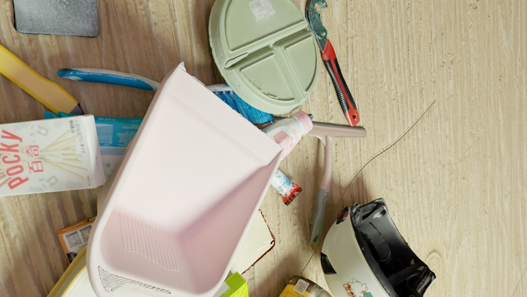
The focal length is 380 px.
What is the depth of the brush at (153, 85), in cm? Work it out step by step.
Edges: (60, 69), (273, 119)
Actual size across the view ≈ 33.0 cm
Size in pixels = √((273 - 60)² + (119 - 69)²) = 219 px
Distance from the camera = focal length · actual size / size in pixels = 380 · 33.0 / 219 = 57.3 cm
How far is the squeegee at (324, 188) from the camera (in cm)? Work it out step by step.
Edges: (361, 126), (310, 242)
Actual size across the view ≈ 25.1 cm
Size in pixels = √((361 - 310)² + (242 - 126)²) = 127 px
Distance from the camera = focal length · actual size / size in pixels = 380 · 25.1 / 127 = 75.1 cm
